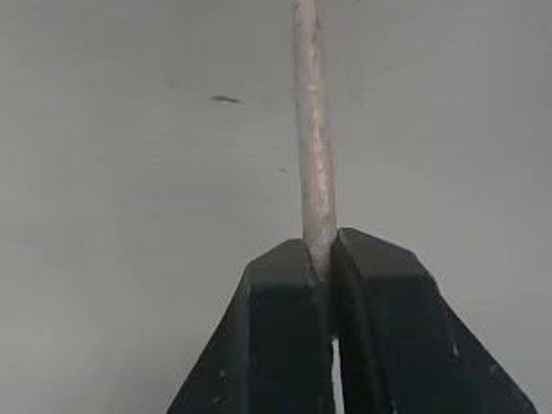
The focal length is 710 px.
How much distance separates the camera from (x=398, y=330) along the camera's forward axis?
0.07 m

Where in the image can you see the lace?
[309, 104]

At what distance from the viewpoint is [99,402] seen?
124 millimetres

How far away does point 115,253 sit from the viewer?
0.456ft

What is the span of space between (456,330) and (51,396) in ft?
0.26

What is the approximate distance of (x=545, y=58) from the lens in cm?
18.3

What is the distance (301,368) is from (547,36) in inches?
5.97

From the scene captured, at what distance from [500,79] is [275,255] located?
112 millimetres

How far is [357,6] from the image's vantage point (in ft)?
0.60

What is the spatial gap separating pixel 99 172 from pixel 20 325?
3.6cm

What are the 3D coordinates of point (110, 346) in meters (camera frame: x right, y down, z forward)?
(-0.031, 0.026, 0.129)

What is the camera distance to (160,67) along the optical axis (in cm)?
16.4

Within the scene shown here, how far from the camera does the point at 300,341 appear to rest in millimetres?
70

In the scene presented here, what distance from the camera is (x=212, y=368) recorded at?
72mm

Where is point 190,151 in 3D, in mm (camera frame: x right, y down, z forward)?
(-19, -12, 153)
